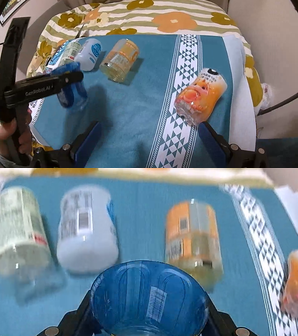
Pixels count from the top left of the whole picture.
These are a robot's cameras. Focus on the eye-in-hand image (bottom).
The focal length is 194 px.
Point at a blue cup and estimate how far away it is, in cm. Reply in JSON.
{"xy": [147, 329], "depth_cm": 12.9}
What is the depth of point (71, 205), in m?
0.175
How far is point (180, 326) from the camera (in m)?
0.116
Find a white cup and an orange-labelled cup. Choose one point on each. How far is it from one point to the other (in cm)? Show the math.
White cup: at (86, 228), depth ≈ 16.0 cm
Orange-labelled cup: at (191, 237), depth ≈ 17.6 cm
Gap across the image ≈ 9.4 cm
Depth gap = 17.6 - 16.0 = 1.6 cm
Total distance = √(gap across the image² + depth gap²) = √(9.4² + 1.6²) = 9.5 cm
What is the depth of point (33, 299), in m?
0.174
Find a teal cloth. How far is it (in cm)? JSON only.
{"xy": [143, 203], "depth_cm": 26.6}
